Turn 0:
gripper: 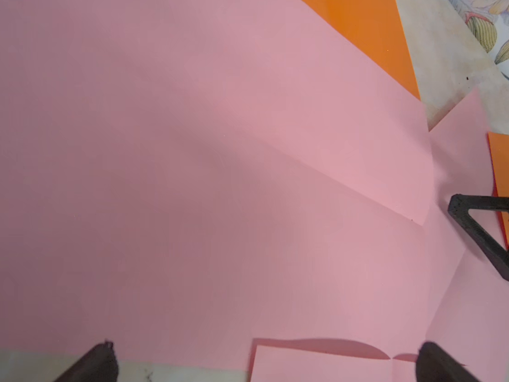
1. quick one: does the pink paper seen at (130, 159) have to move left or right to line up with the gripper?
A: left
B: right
B
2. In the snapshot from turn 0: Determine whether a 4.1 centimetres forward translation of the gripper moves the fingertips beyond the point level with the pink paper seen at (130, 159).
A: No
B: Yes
A
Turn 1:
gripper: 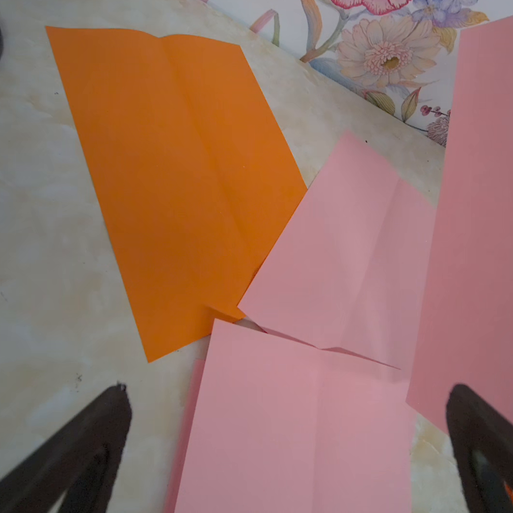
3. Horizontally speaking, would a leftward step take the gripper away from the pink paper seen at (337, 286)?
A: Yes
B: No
A
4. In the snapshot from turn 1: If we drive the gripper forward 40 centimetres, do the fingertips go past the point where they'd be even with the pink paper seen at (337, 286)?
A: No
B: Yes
B
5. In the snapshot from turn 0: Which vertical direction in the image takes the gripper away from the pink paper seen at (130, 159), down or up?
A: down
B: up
A
